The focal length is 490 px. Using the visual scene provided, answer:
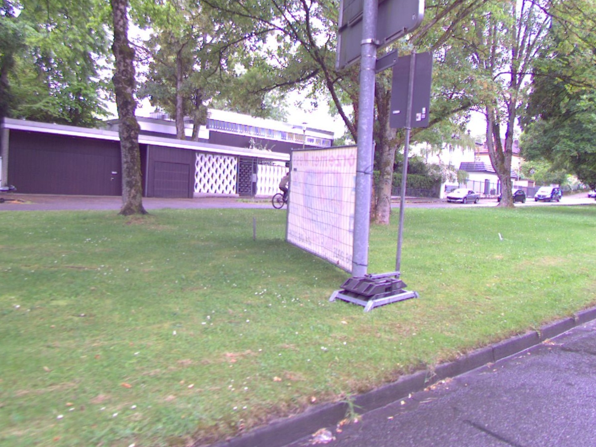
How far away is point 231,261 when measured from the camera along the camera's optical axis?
7384mm

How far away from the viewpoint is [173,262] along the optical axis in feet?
23.2

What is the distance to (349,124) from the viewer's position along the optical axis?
13.2 meters

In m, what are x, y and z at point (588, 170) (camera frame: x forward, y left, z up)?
(40.77, -23.20, 4.18)

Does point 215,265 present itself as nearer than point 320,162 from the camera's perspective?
Yes

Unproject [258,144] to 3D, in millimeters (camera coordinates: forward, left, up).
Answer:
(40560, 3301, 6298)

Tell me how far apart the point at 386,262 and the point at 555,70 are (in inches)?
371

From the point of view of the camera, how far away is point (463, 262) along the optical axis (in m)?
8.56

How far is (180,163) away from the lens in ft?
94.8

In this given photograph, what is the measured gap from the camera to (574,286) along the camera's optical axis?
742 cm

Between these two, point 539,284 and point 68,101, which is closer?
point 539,284

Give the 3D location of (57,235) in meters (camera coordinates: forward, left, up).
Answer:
(8.89, 4.44, -0.22)

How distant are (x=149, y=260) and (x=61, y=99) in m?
25.7

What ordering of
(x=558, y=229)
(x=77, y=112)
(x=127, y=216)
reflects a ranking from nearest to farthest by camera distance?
(x=127, y=216)
(x=558, y=229)
(x=77, y=112)

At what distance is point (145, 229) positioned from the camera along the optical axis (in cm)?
1001

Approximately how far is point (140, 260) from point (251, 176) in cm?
2608

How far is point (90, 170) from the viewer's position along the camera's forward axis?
26.7 metres

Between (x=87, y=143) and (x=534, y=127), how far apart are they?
3633 cm

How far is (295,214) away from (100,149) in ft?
68.8

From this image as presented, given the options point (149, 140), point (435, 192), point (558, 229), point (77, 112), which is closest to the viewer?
point (558, 229)

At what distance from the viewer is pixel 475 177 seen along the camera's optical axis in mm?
67680

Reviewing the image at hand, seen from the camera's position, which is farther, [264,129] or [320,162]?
[264,129]

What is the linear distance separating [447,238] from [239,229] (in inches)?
187
